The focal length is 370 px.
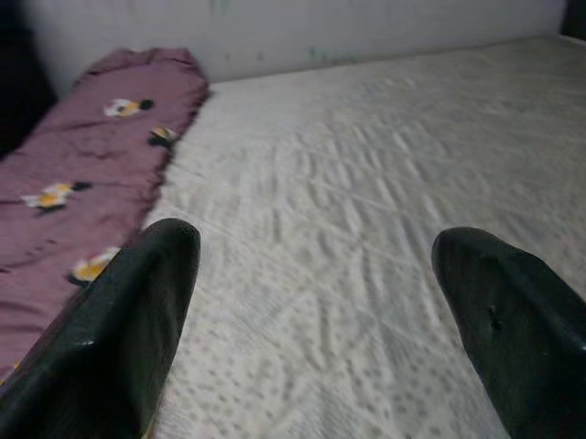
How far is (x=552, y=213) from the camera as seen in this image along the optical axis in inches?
20.71

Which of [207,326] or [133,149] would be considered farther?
[133,149]

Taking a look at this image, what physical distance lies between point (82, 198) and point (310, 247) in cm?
47.9

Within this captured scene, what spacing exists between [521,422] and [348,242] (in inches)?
18.40

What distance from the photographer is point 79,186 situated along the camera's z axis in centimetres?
77.2

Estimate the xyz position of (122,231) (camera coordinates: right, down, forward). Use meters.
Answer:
(-0.283, 0.018, 0.613)

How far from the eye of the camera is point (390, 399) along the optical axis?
0.347 metres

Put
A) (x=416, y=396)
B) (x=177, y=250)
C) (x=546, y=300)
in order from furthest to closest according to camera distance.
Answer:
(x=416, y=396)
(x=177, y=250)
(x=546, y=300)

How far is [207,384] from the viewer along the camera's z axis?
387mm

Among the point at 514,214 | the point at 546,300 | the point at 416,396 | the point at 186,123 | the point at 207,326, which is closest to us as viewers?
the point at 546,300

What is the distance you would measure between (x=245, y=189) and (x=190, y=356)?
0.349 meters

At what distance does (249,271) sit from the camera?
1.689 feet

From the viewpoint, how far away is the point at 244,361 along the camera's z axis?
402 millimetres

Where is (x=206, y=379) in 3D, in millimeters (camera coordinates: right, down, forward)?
(-92, 168, 392)

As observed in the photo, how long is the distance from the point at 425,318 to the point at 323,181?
1.101 feet

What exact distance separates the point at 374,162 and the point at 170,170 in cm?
43.3

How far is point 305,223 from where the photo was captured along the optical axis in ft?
1.916

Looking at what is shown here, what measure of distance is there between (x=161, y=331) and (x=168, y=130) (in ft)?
2.984

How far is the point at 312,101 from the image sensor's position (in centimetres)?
101.6

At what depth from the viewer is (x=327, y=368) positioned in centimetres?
38.2

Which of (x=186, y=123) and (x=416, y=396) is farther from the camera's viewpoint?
(x=186, y=123)

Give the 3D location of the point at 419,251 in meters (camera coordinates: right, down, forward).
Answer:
(0.170, 0.041, 0.499)
